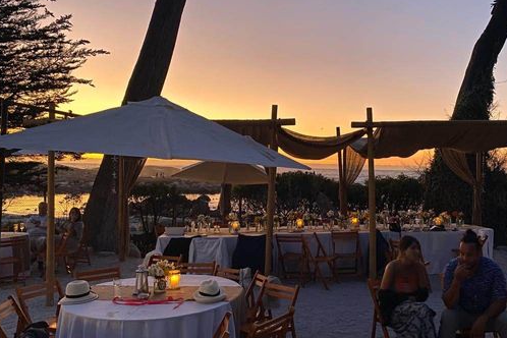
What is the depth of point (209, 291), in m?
4.22
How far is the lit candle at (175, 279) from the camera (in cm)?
469.1
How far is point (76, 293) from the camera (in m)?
4.18
